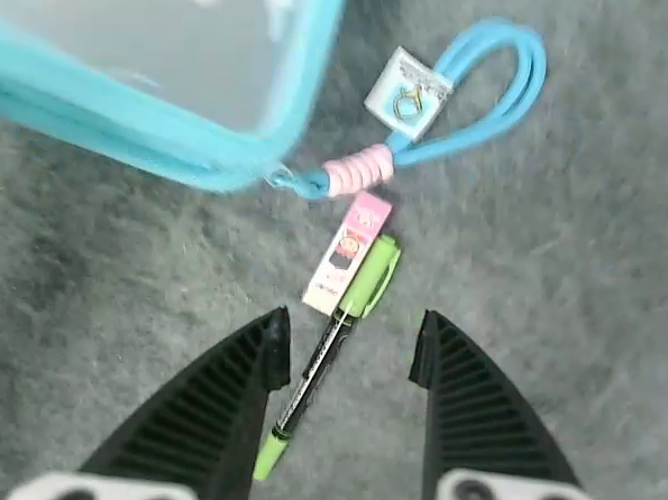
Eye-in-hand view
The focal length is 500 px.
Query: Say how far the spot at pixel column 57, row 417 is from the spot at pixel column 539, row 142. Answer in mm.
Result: ~267 mm
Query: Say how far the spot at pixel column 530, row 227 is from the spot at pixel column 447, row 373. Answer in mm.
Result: ~157 mm
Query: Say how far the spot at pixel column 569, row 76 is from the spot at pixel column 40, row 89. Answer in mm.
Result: ~211 mm
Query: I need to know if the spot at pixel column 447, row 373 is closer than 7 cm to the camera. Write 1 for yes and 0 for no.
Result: 0
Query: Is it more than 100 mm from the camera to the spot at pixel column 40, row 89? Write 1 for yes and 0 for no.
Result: 1
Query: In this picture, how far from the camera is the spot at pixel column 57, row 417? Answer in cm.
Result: About 25.2 cm.
